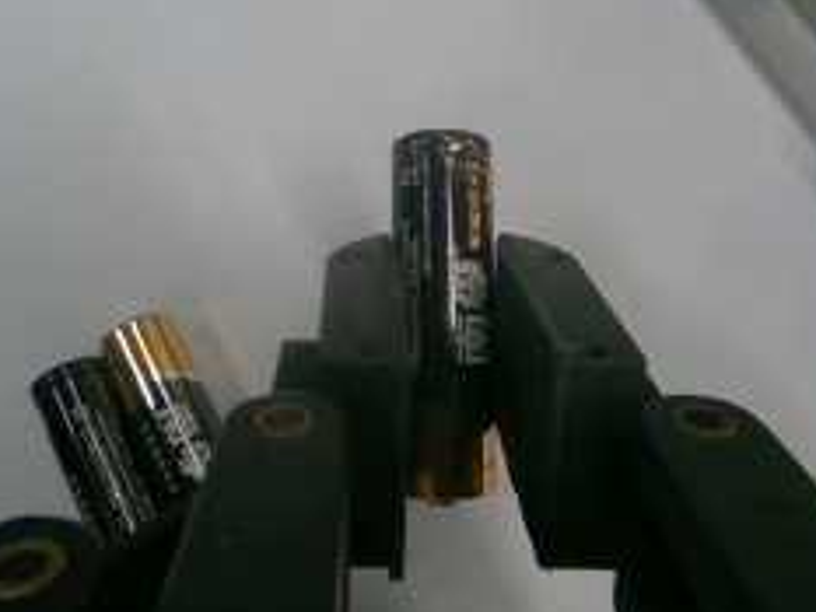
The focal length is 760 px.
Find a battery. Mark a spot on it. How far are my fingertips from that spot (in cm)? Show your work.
Where the fingertips would meet: pixel (433, 313), depth ~ 11.2 cm
Battery: pixel (166, 414), depth ~ 12.8 cm
Forward = object depth - fingertip depth = 12.8 - 11.2 = 1.6 cm
Right of the fingertips ~ -4.4 cm
Down from the fingertips ~ 1.8 cm
Distance = sqrt(forward**2 + right**2 + down**2) = sqrt(1.6**2 + (-4.4)**2 + 1.8**2) = 5.0 cm
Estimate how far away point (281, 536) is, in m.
0.06
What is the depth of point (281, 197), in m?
0.15
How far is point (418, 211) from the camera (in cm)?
10.0
